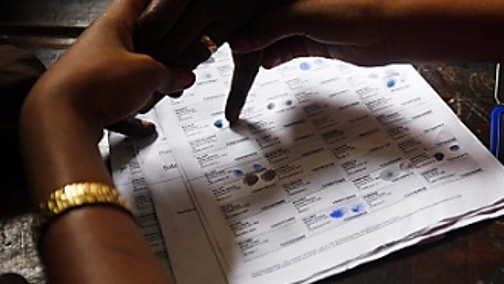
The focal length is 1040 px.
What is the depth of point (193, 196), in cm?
79.0
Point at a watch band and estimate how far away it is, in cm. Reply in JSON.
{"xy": [84, 198], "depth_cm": 67.4}
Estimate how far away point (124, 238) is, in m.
0.670
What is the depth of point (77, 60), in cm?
75.1
